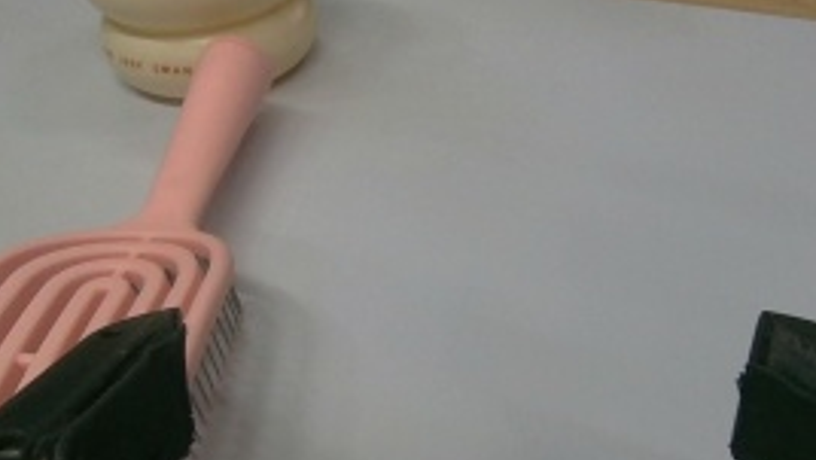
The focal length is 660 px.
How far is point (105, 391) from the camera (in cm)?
7.1
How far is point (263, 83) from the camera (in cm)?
27.6
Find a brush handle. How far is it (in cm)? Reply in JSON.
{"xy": [232, 71], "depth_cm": 26.1}
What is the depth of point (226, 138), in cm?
24.3
